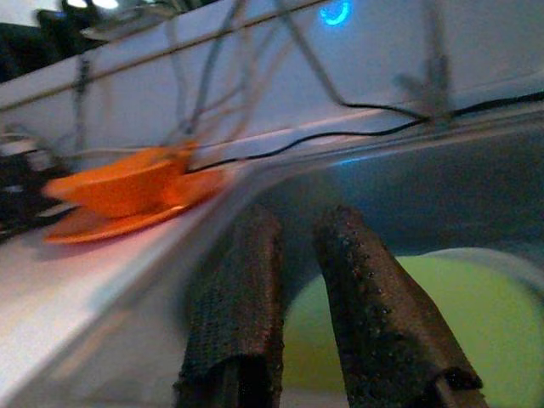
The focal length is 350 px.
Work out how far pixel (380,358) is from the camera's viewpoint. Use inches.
2.4 in.
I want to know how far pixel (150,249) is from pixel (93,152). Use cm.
42.4 cm.
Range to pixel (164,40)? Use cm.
50.8 cm.
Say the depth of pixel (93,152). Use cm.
64.3 cm.
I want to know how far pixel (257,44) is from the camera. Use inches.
18.7 in.
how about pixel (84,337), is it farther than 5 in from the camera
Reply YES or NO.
YES.
